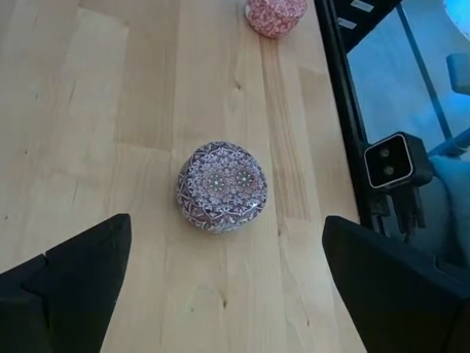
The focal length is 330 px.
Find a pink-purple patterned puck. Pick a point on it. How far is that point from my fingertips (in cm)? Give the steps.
Where the fingertips would meet: pixel (226, 229), depth ≈ 11.0 cm
Pink-purple patterned puck: pixel (220, 187), depth ≈ 23.1 cm
Forward = object depth - fingertip depth = 23.1 - 11.0 = 12.1 cm
Right of the fingertips ≈ 0.7 cm
Down from the fingertips ≈ -0.7 cm
Straight-line distance = √(forward² + right² + down²) = √(12.1² + 0.7² + (-0.7)²) = 12.1 cm
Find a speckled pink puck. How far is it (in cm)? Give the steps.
Position in the image: (276, 7)
Edge pixels: (245, 10), (305, 10)
Size in pixels = 305 - 245 = 60 px
Real size ≈ 6.5 cm
Distance = focal length × real size / size in pixels = 330 × 6.5 / 60 = 35.8 cm
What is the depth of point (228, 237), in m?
0.26
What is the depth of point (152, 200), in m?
0.25
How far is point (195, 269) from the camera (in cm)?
24.2
